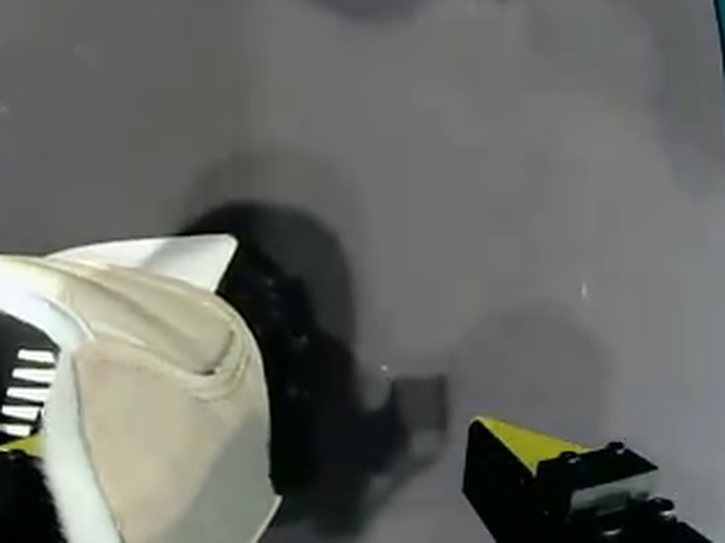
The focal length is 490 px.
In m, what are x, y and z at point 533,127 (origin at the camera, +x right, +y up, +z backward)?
(0.071, 0.057, -0.182)

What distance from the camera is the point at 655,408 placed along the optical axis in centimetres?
20.0

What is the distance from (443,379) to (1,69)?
21.6 centimetres

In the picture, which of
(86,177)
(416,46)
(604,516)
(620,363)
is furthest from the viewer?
(620,363)

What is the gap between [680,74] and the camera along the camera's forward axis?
0.199 meters

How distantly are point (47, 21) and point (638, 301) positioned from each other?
281mm

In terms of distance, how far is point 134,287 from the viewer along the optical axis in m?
0.093

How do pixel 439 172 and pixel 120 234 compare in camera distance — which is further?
pixel 439 172

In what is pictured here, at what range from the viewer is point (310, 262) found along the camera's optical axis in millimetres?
168

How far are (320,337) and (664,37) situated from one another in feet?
0.754

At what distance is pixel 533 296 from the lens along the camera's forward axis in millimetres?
184

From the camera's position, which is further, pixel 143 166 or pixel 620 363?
pixel 620 363

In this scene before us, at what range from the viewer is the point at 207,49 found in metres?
0.158

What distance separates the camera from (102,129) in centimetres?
15.2

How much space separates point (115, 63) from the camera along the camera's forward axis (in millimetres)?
151

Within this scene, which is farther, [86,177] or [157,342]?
[86,177]

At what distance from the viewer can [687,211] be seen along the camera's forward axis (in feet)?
0.656

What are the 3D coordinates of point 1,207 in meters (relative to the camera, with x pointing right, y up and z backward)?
(-0.136, 0.024, -0.145)

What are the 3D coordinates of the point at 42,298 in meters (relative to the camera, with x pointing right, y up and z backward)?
(-0.057, -0.006, -0.073)

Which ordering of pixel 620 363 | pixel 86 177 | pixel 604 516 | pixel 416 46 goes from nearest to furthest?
1. pixel 604 516
2. pixel 86 177
3. pixel 416 46
4. pixel 620 363

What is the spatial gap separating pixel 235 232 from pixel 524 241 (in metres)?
0.109

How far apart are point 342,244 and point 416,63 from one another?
0.247 ft

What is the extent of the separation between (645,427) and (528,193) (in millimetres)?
131
